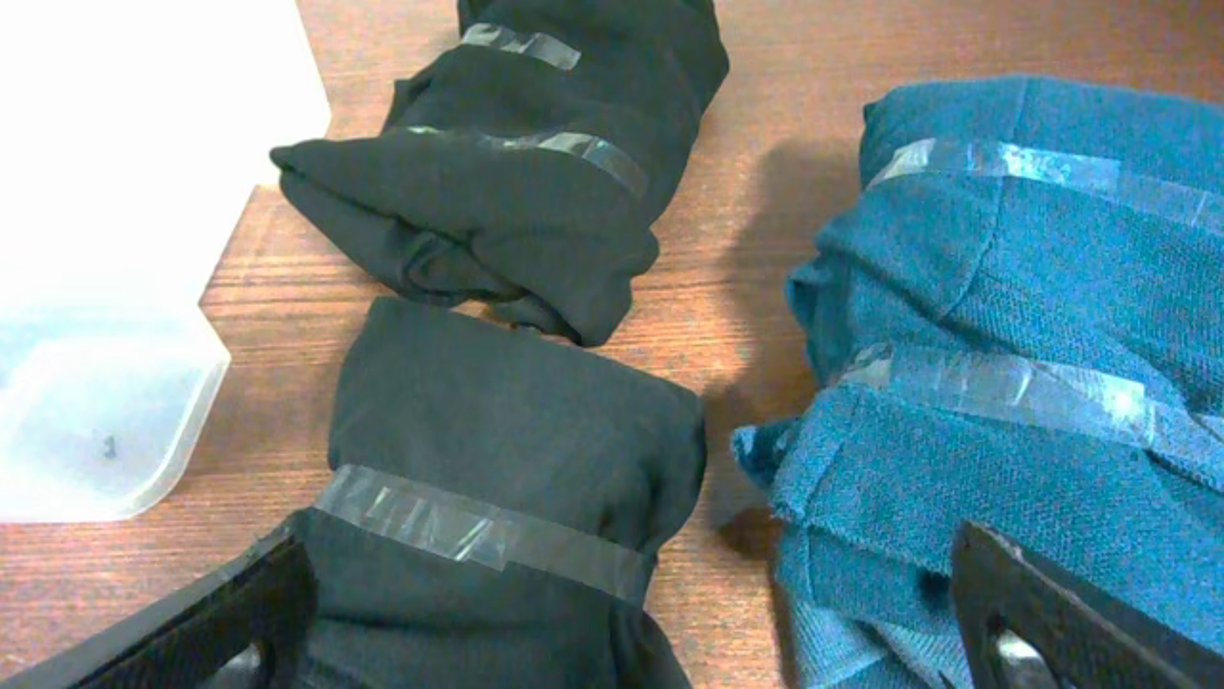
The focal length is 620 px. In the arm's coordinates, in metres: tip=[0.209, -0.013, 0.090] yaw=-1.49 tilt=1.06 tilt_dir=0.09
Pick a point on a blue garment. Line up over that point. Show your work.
Blue garment: pixel (970, 265)
Going straight down, the gripper lands at: (613, 657)
Gap right in the image ≈ 0.097 m
Gap up in the image ≈ 0.088 m
Image right, in the arm's axes = (cos(yaw), sin(yaw)) = (cos(-1.49), sin(-1.49)) = (0.081, -0.997)
Image up, in the arm's axes = (-sin(yaw), cos(yaw)) = (0.997, 0.081)
Move = gap right * image right + gap up * image up = 0.097 * (0.081, -0.997) + 0.088 * (0.997, 0.081) = (0.096, -0.090) m
New position = tip + move = (0.209, -0.013) + (0.096, -0.090) = (0.305, -0.103) m
Distance to move = sqrt(0.096^2 + (-0.090)^2) = 0.132 m
Lined up before the move (within 0.02 m)? 0.132 >= 0.02, so no
